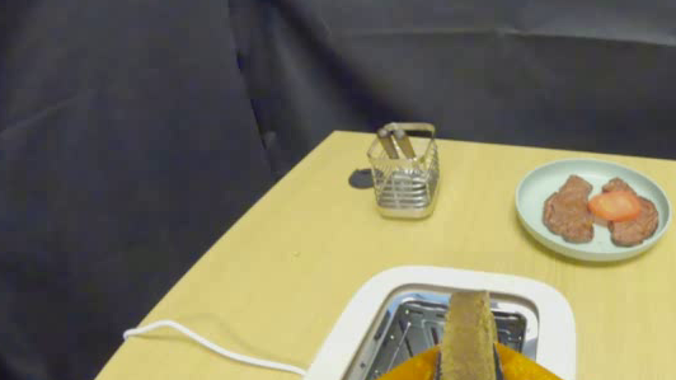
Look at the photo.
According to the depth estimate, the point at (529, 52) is 638 mm from the camera.
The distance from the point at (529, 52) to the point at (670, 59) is 270 mm.
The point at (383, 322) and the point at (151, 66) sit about 733 mm from each other.
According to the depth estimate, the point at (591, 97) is 625 mm from the camera.
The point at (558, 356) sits 157 mm from the camera.
